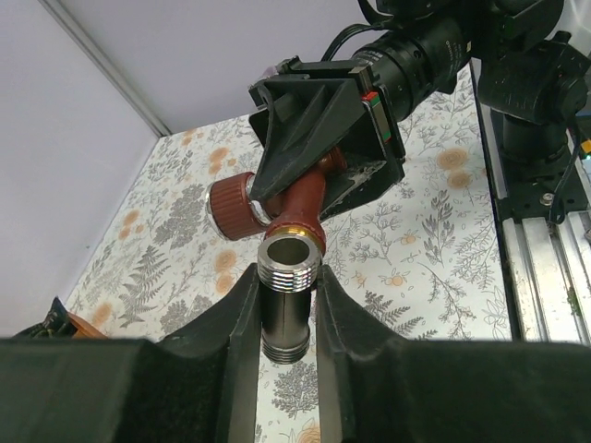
Input: what is the distance from camera to pixel (234, 197) minus the distance to the short silvery threaded pipe at (289, 295)
Give it in centimeters.
Output: ~7.3cm
Input: Along the viewing direction, how far away is pixel (54, 157)? Give it in centimeters.
Output: ~68.5cm
Input: Please tell me whether pixel (524, 92) or pixel (90, 245) is farther from the camera.
Output: pixel (90, 245)
Input: Along the viewing direction, how far away is pixel (279, 348)? Give it in centimeters.
Output: ~13.8cm
Input: Which lies at a shorter distance from the camera: pixel (214, 93) or pixel (527, 128)?
Output: pixel (527, 128)
Input: how far is pixel (214, 93) from the short silvery threaded pipe at (289, 295) in real life
Give it in centimeters.
Output: ~79.7cm
